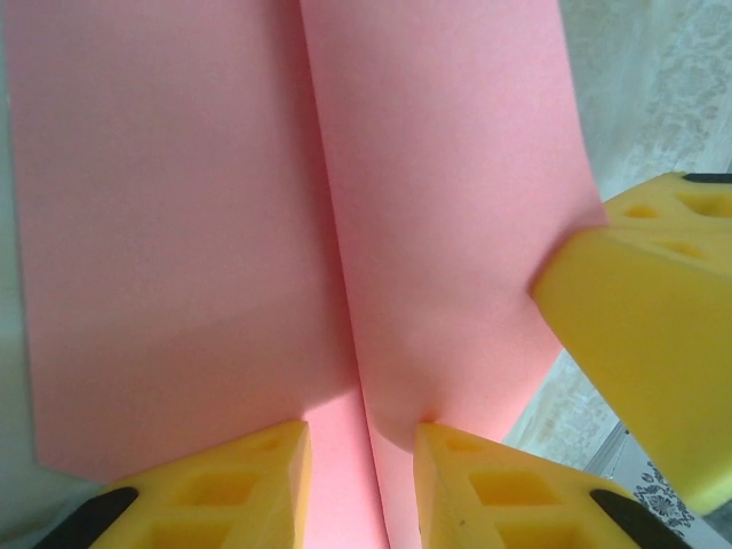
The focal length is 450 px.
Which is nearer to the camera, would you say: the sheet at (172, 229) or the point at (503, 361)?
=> The sheet at (172, 229).
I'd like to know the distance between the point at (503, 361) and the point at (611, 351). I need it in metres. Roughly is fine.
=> Around 0.03 meters.
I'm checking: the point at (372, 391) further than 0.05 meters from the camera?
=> yes
